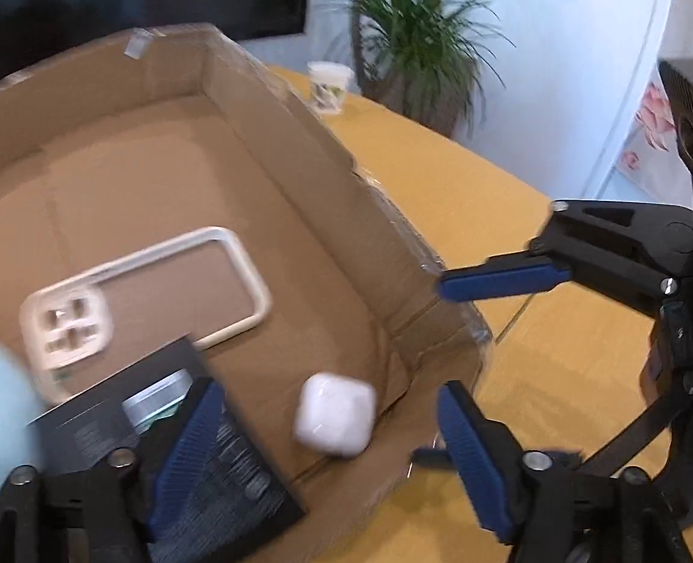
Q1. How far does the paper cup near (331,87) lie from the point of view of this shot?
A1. 21.5in

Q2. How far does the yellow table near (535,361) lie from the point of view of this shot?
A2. 11.1in

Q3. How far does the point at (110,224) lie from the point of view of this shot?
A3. 8.8in

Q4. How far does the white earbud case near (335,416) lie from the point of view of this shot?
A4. 7.7in

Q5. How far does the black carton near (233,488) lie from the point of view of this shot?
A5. 5.5in

